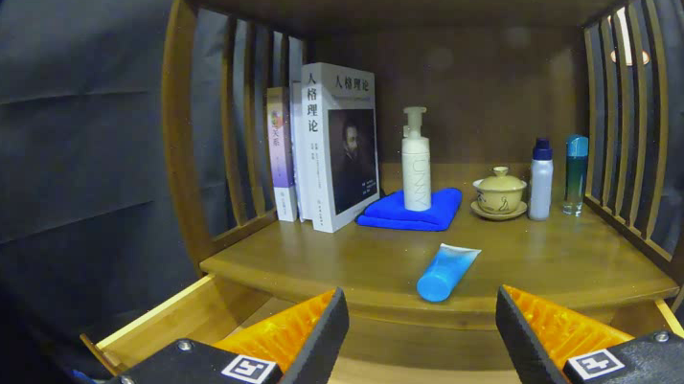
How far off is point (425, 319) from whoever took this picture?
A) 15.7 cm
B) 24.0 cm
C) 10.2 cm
B
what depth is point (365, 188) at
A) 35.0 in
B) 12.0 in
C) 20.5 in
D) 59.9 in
C
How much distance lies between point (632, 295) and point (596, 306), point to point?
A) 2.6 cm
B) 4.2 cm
B
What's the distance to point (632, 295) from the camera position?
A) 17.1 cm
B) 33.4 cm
A
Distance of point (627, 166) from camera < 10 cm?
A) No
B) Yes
A
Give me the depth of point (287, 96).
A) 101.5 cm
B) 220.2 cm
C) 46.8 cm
C
